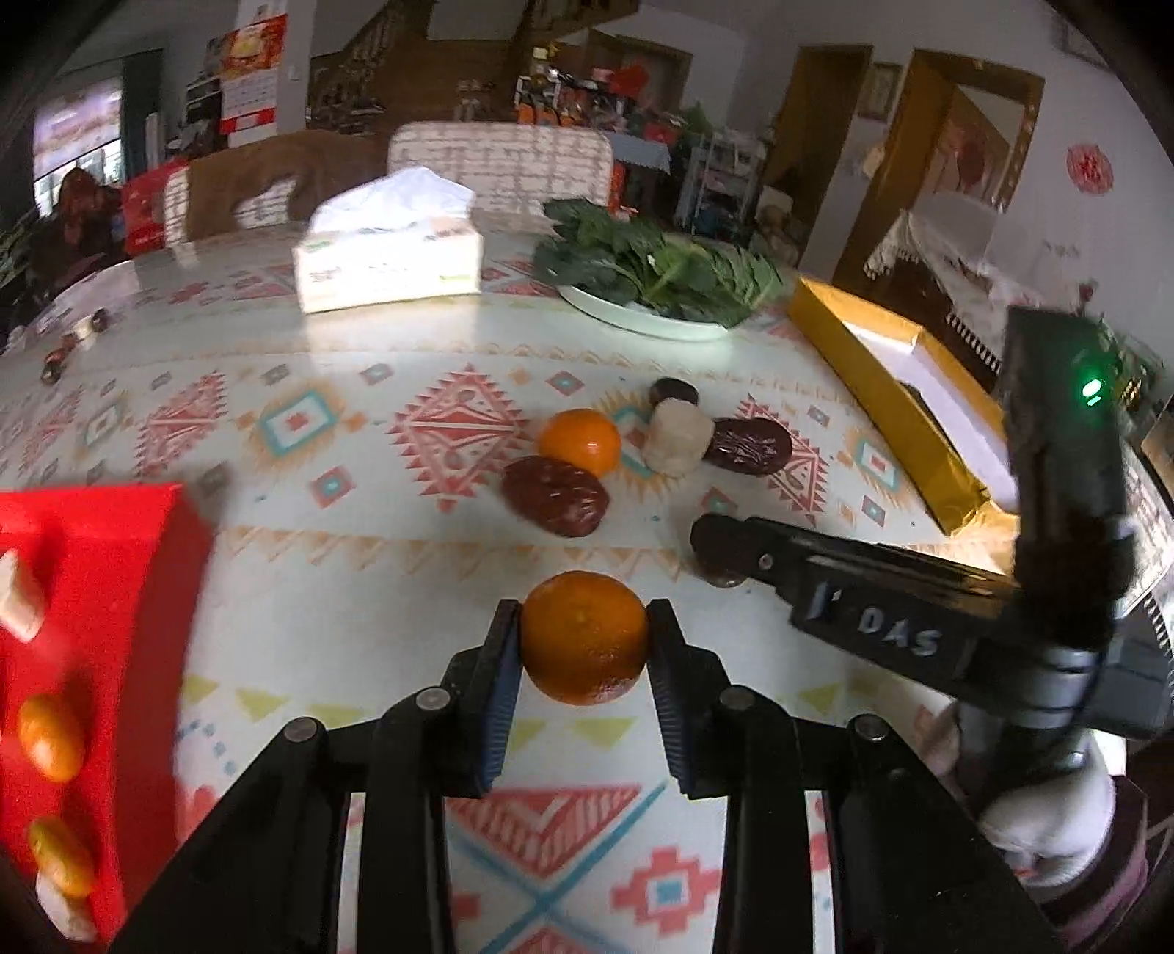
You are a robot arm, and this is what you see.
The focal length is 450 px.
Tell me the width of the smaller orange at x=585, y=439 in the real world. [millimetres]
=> 34 mm.
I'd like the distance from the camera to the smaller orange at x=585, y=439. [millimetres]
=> 188 mm.
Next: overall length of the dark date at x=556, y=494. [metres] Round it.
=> 0.04 m.
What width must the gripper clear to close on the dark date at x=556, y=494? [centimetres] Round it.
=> 3 cm.
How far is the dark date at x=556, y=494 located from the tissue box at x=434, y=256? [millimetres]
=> 225 mm.
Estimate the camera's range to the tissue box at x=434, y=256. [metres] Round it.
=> 0.28 m.
